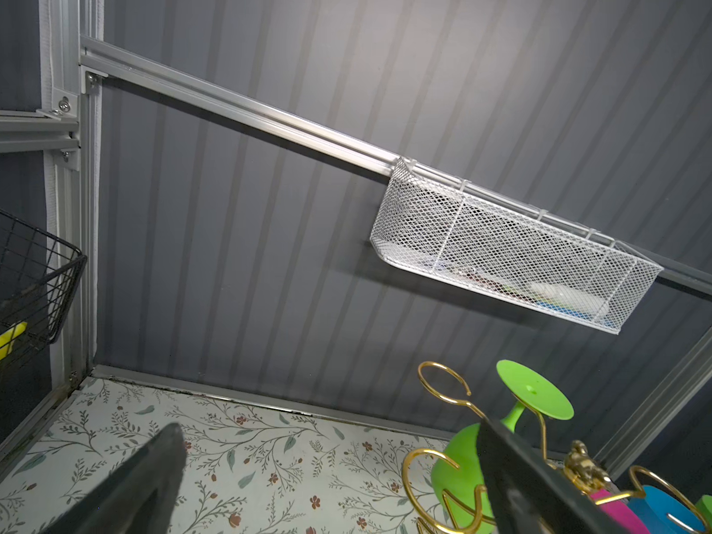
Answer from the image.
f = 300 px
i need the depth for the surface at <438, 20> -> 15.9 inches
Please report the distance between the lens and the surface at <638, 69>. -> 18.1 inches
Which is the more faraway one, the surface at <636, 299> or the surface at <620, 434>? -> the surface at <620, 434>
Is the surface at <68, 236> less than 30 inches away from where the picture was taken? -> yes
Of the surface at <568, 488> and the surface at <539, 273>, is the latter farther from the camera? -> yes
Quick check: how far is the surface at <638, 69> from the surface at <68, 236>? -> 33.5 inches
